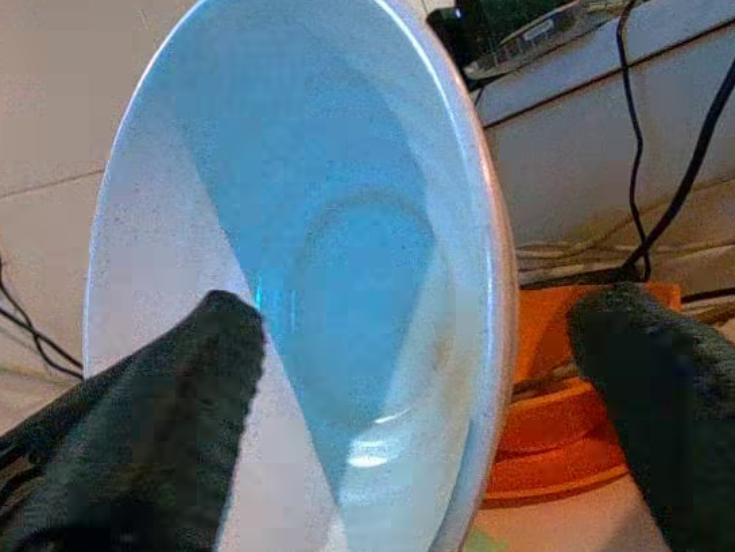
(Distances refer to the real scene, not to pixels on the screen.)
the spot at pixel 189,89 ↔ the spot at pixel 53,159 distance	23.4 inches
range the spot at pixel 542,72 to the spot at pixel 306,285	14.2 inches
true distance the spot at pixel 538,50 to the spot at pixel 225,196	13.3 inches
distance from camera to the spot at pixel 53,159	25.7 inches
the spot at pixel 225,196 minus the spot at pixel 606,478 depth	-3.5 inches
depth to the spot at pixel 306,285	7.1 inches
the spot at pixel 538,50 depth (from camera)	16.6 inches
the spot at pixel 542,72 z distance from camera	17.6 inches
